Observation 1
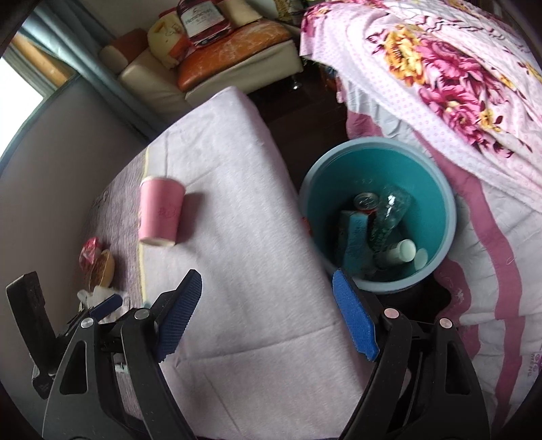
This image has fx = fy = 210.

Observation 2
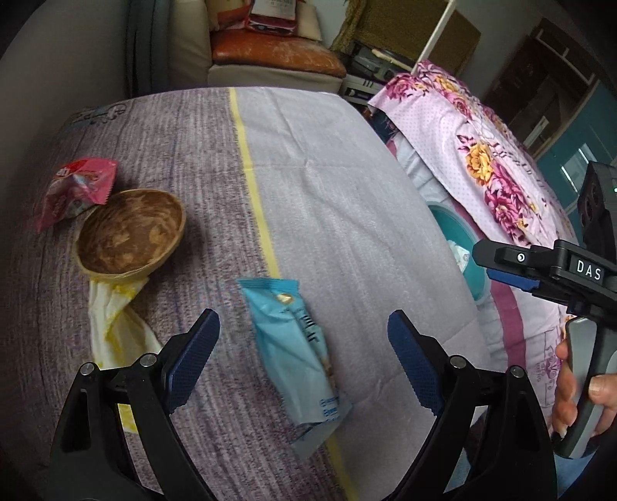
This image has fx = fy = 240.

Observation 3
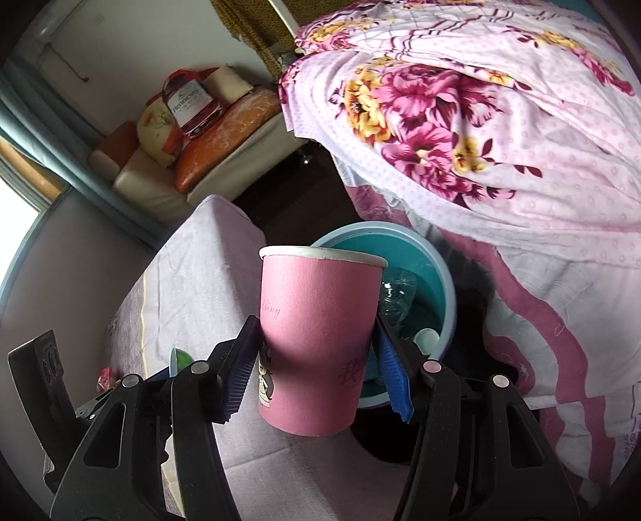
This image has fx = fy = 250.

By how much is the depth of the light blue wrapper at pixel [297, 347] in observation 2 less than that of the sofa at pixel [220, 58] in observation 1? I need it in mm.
644
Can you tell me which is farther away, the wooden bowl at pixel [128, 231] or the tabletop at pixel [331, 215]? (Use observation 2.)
tabletop
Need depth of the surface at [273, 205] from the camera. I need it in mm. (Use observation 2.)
239
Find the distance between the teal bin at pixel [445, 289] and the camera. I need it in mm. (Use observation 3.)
235
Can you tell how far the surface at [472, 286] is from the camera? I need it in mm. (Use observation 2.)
427
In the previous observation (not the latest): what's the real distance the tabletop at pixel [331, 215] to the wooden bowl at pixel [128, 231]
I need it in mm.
209
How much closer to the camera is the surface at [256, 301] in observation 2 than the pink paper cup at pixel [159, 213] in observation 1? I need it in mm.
93
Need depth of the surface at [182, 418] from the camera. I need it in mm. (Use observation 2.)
127
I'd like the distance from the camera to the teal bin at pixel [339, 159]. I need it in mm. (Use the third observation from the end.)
318
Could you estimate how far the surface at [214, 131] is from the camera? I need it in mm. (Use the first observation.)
353
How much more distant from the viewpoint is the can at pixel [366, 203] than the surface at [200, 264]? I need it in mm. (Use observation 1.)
132
